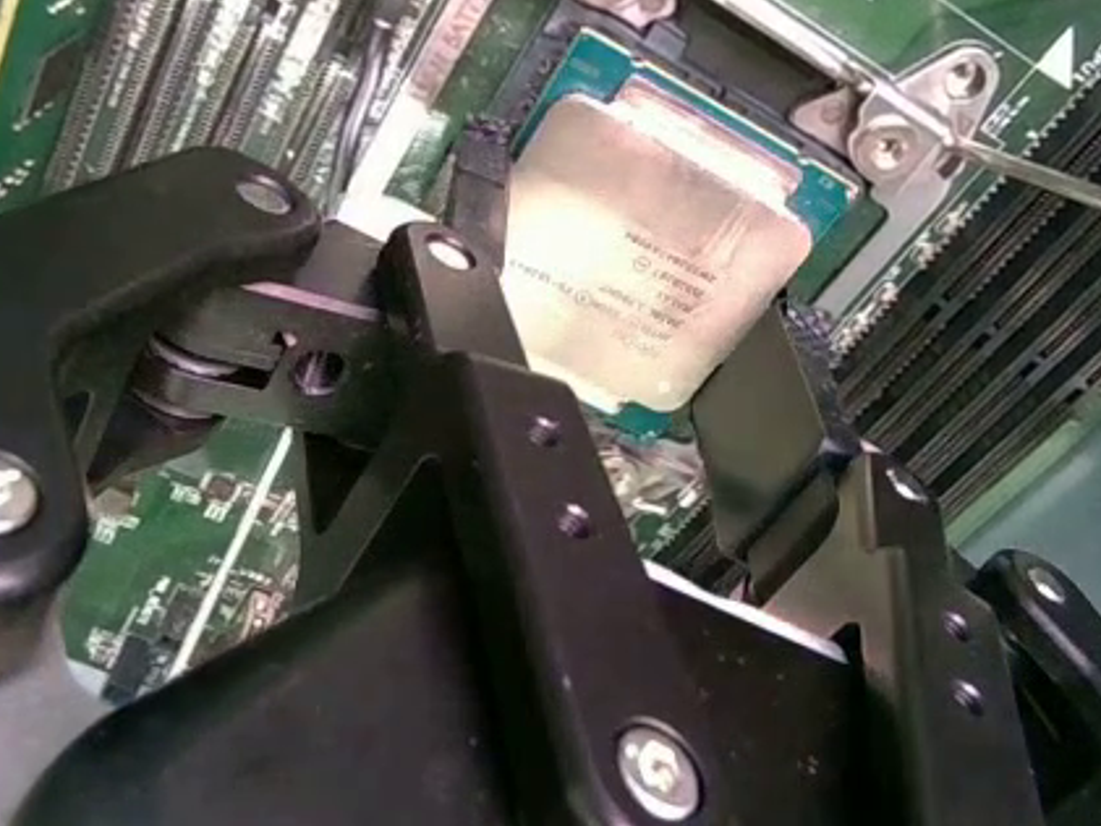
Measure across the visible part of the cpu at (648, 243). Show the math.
Real size ≈ 4.1 cm
Opposite edges: (513, 164), (759, 309)
Apparent size = √((759 − 513)² + (309 − 164)²) = 286 px
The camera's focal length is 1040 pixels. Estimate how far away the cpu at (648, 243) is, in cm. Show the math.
Depth = focal length × real size / apparent size = 1040 × 4.1 / 286 = 14.9 cm
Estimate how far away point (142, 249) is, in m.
0.089
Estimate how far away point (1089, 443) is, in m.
0.175
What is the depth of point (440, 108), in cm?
14.5
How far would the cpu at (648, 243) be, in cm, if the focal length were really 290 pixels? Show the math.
Depth = focal length × real size / apparent size = 290 × 4.1 / 286 = 4.2 cm
